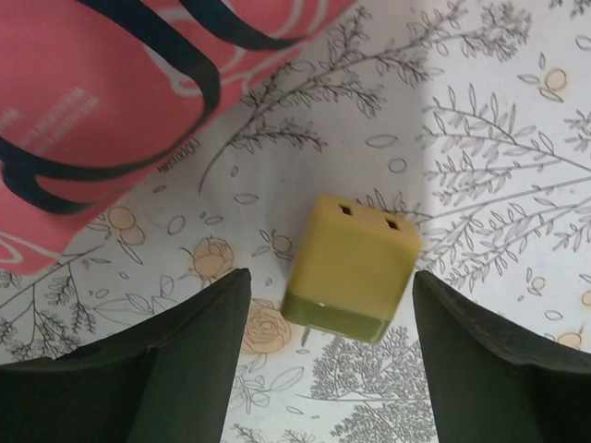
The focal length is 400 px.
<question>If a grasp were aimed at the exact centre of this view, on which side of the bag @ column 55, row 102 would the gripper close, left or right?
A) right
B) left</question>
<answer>A) right</answer>
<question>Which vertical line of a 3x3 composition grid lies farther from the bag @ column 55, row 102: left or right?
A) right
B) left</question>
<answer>A) right</answer>
